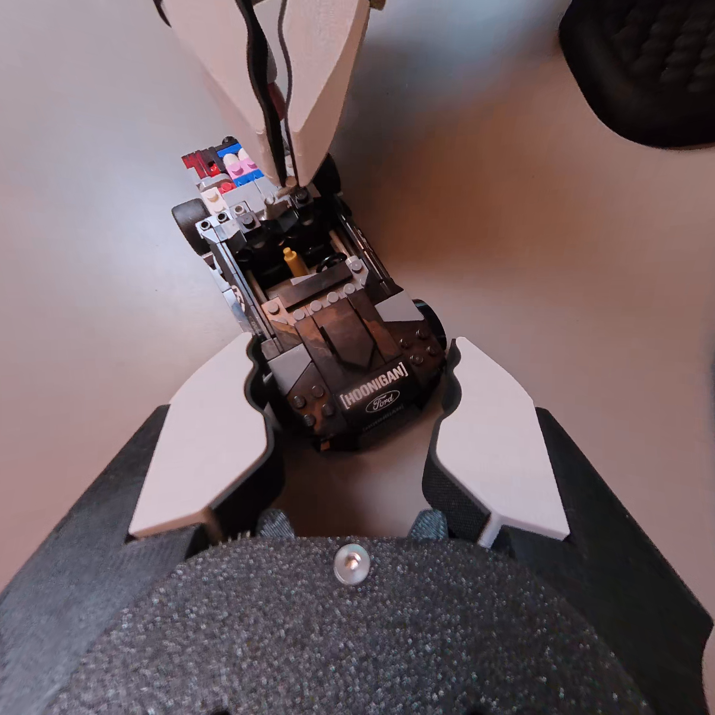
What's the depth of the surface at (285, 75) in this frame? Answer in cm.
19.0

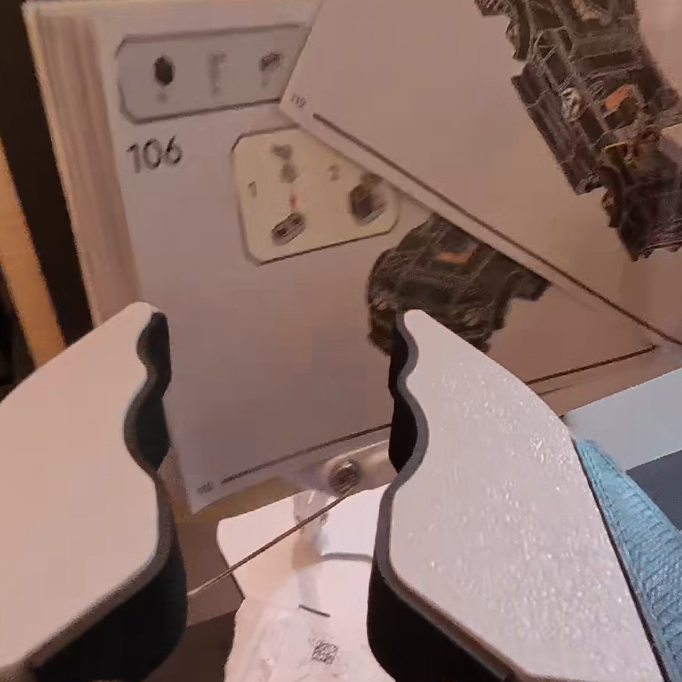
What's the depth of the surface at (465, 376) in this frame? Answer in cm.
10.7

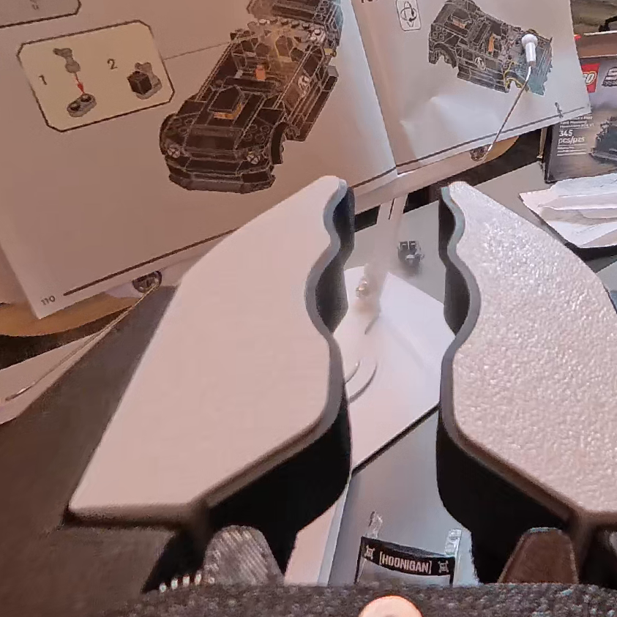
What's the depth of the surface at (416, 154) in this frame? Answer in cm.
30.4

